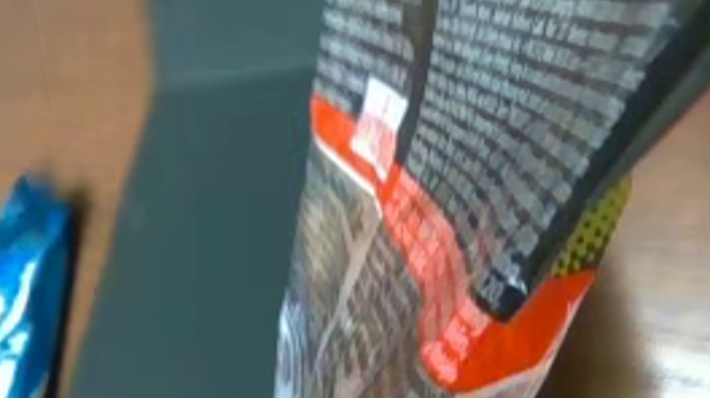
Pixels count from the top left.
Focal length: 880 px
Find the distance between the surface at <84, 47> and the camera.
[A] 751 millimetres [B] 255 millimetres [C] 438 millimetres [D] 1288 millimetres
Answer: C
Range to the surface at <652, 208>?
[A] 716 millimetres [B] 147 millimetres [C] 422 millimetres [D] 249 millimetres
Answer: D
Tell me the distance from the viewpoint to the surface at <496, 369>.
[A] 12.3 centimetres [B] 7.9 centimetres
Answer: B
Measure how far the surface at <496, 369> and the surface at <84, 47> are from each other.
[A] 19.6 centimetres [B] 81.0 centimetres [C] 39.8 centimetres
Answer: C
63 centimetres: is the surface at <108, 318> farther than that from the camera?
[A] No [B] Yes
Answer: A
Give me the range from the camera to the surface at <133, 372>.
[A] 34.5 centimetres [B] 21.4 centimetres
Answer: A
